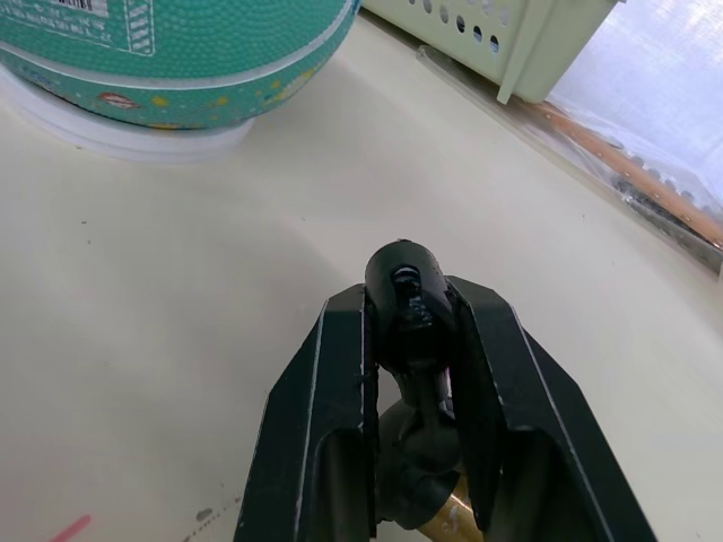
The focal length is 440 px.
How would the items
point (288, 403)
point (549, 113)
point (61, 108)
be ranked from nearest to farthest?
point (288, 403)
point (61, 108)
point (549, 113)

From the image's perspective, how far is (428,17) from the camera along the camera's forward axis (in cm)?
41.5

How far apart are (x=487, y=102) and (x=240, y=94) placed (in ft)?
1.124

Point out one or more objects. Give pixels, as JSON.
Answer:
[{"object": "low white ring", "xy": [125, 137]}]

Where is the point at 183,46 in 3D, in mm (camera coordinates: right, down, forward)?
(-54, -67, 133)

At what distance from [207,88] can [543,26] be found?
0.348 m

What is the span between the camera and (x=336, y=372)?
6.8 centimetres

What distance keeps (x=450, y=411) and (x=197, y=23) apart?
0.415 feet

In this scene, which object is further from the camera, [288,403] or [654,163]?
[654,163]

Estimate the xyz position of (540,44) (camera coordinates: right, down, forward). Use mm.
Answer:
(161, -200, 391)

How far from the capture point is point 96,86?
141 millimetres

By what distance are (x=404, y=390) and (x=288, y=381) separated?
0.027 metres

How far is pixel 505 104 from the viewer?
42.7 centimetres

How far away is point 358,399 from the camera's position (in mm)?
63

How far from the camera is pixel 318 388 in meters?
0.066

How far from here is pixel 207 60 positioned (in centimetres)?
14.0

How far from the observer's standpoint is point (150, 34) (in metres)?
0.127

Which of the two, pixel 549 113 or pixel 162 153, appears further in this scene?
pixel 549 113
